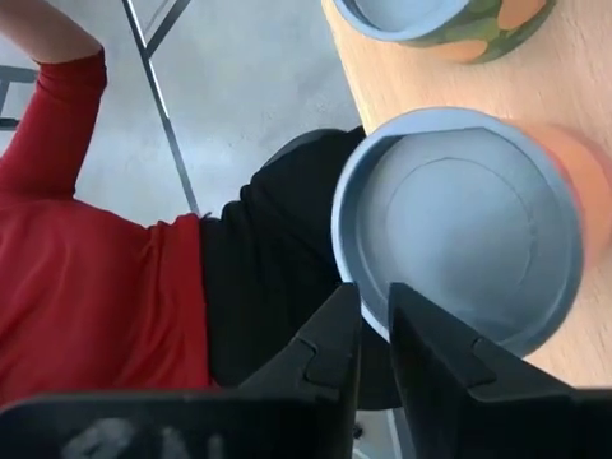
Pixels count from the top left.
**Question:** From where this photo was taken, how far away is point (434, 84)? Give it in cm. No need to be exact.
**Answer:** 18

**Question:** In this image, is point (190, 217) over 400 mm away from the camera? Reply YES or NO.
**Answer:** YES

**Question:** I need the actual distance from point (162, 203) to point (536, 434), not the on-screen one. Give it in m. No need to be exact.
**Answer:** 2.27

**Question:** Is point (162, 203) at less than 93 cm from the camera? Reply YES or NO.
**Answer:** NO

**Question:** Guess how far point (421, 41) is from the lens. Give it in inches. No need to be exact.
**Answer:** 5

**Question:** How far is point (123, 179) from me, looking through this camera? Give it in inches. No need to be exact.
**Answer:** 96

